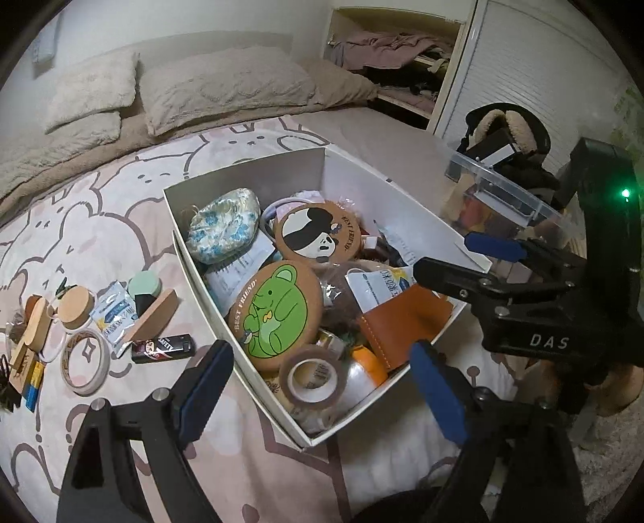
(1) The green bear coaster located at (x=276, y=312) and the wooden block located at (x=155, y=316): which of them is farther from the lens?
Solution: wooden block
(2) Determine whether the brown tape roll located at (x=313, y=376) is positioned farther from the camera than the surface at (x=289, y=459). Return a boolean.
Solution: false
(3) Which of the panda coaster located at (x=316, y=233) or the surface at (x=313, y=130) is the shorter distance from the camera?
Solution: panda coaster located at (x=316, y=233)
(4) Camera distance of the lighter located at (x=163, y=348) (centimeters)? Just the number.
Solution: 22.3
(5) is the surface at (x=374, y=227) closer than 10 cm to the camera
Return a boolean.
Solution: false
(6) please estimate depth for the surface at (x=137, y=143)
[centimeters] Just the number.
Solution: 52.4
